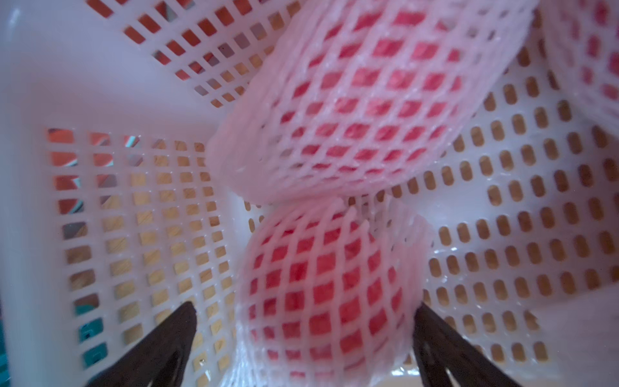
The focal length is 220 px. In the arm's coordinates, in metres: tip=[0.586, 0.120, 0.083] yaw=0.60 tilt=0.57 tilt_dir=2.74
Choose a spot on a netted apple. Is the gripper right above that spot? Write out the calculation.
Netted apple: at (321, 294)
Going straight down, the gripper lands at: (304, 312)
Error right in the picture: about 0.010 m
Error up in the picture: about 0.013 m
Picture right, in the arm's axes = (cos(yaw), sin(yaw)) = (cos(0.60), sin(0.60)) = (0.825, 0.565)
Picture up, in the arm's axes = (-sin(yaw), cos(yaw)) = (-0.565, 0.825)
Move = error right * picture right + error up * picture up = 0.010 * (0.825, 0.565) + 0.013 * (-0.565, 0.825) = (0.001, 0.016) m
Target = tip + move = (0.586, 0.120) + (0.001, 0.016) = (0.587, 0.136) m
Distance to move = sqrt(0.001^2 + 0.016^2) = 0.016 m
Lined up (within 0.02 m)? 0.016 < 0.02, so yes
